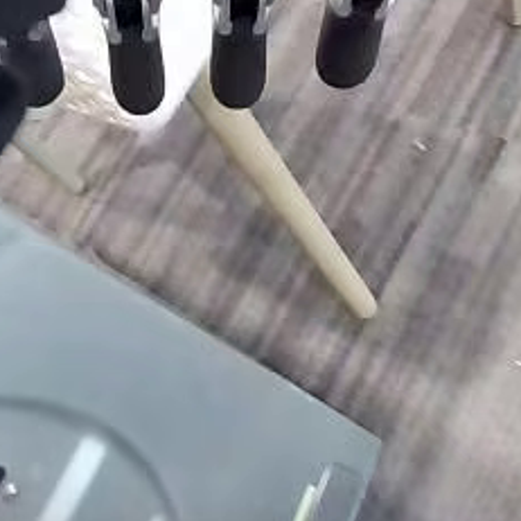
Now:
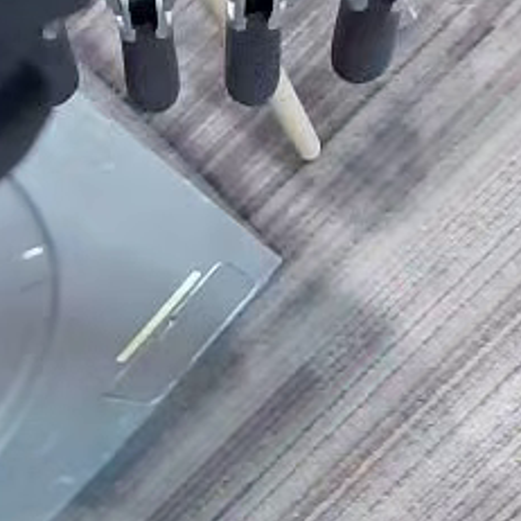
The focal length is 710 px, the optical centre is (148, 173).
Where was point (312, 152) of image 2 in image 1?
[368, 308]
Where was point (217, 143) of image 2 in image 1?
[262, 323]
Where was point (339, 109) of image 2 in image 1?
[380, 256]
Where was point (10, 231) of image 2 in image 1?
[123, 502]
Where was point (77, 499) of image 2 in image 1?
out of view
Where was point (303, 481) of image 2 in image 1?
out of view
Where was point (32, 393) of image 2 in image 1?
out of view
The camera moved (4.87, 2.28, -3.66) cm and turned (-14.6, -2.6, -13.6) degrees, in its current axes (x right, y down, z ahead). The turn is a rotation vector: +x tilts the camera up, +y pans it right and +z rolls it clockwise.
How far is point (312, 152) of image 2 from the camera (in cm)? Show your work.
Match in image 1: (368, 308)
Lens distortion: small
With the camera's turn undone = (368, 308) rotated by (14.6, 2.6, 13.6) degrees = (381, 179)
Disparity in x = 381 - 312 = 69 px
Pixels from centre = 381 - 148 = 233 px
Depth = (focal length * move right - pixels from centre * move ahead) / disparity = (710 * 4.87 - 233 * (-3.66)) / 69 = (3457.7 - (-852.78)) / 69 = 4310.48 / 69 = 62.5 cm
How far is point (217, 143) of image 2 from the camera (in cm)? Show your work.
Match in image 1: (262, 323)
Lens distortion: small
With the camera's turn undone = (262, 323) rotated by (14.6, 2.6, 13.6) degrees = (275, 168)
Disparity in x = 275 - 217 = 58 px
Pixels from centre = 275 - 148 = 127 px
Depth = (focal length * move right - pixels from centre * move ahead) / disparity = (710 * 4.87 - 127 * (-3.66)) / 58 = (3457.7 - (-464.82)) / 58 = 3922.52 / 58 = 67.6 cm
